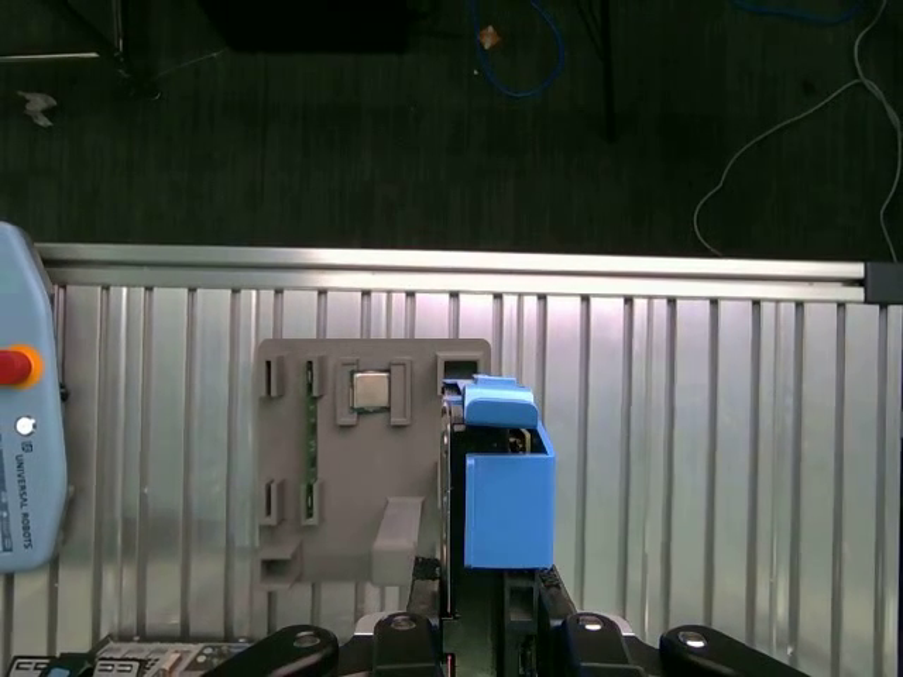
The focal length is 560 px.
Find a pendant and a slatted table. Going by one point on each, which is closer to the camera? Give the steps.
Pendant: pixel (21, 439), depth ≈ 46.0 cm
Slatted table: pixel (732, 466), depth ≈ 50.8 cm
Comparison: 46.0 < 50.8
Answer: pendant
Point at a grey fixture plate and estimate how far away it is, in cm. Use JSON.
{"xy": [346, 471], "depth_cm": 49.4}
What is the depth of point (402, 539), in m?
0.370
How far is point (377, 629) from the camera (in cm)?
10.8
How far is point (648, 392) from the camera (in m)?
0.508
